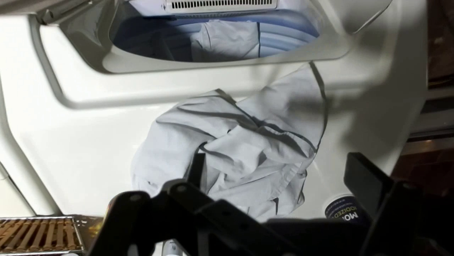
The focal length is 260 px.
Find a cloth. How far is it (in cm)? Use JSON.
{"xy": [260, 132], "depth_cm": 37.5}
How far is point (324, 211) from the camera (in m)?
0.606
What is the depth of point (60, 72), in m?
0.403
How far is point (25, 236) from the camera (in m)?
0.442
